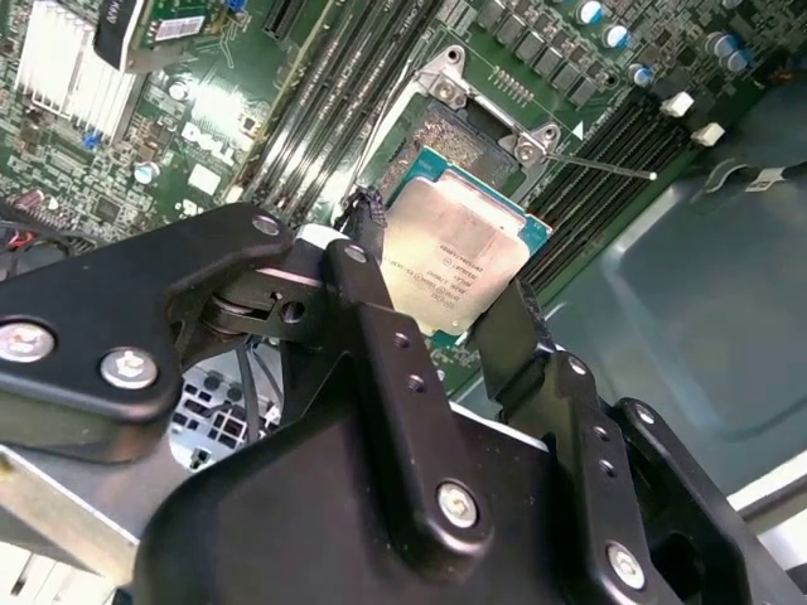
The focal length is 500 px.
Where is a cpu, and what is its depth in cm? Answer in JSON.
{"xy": [459, 252], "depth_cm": 14.9}
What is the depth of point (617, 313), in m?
0.229
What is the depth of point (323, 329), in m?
0.112
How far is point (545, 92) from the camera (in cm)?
22.0
